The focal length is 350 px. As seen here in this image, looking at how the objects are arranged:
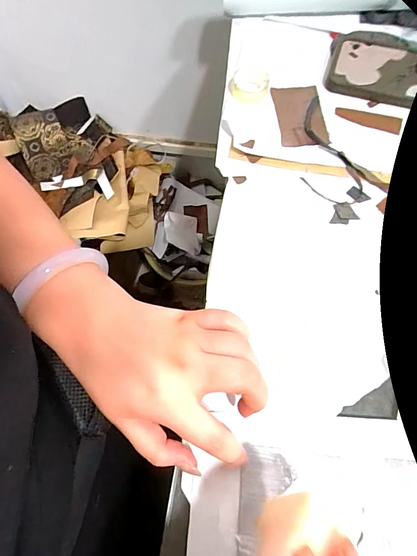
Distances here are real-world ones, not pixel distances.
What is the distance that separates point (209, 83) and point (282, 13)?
9.07 inches

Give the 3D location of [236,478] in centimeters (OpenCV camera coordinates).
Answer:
(2.1, 15.1, 26.4)

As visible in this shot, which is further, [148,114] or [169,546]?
[148,114]

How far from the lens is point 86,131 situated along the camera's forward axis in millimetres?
774

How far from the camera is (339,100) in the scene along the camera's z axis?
39.0 cm

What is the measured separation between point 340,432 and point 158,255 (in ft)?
1.929

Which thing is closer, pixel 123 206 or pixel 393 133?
pixel 393 133

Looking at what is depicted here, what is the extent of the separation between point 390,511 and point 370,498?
1.6 cm

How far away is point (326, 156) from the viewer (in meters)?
0.361

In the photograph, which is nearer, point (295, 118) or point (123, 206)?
point (295, 118)

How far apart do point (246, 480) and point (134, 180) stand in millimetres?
648

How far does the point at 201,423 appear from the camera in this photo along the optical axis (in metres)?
0.226

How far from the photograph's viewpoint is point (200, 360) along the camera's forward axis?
23.1 cm

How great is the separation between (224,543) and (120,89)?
0.737 meters

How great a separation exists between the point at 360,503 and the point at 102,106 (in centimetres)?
78.8

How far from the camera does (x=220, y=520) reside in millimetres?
253

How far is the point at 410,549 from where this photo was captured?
0.802 feet

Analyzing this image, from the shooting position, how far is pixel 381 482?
0.262m

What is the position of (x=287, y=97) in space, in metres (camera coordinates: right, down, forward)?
(0.090, -0.205, 0.399)

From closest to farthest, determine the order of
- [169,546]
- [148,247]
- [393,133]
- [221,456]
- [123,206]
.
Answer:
[221,456] → [169,546] → [393,133] → [123,206] → [148,247]

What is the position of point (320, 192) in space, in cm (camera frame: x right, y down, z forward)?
(11.2, -8.6, 35.0)

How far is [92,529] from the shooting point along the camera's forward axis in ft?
1.040

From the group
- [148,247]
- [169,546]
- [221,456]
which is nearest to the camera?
[221,456]
